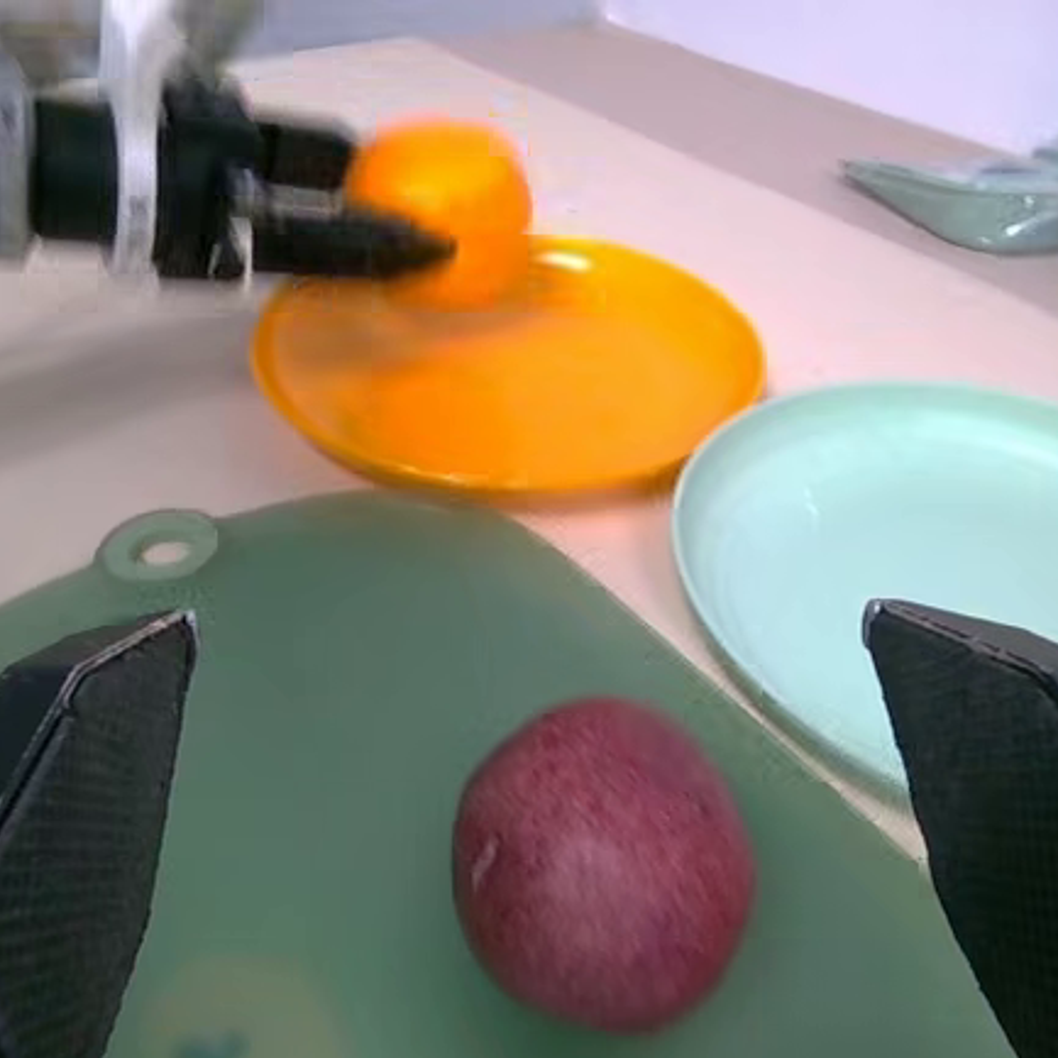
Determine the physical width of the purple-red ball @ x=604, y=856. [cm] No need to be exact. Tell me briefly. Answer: To fit around the purple-red ball @ x=604, y=856, the fingers should spread 6 centimeters.
